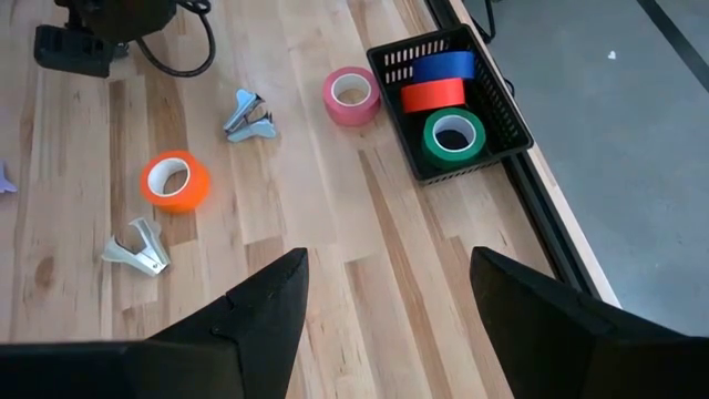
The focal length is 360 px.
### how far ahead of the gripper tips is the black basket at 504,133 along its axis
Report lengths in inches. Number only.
10.1

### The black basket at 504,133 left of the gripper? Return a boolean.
false

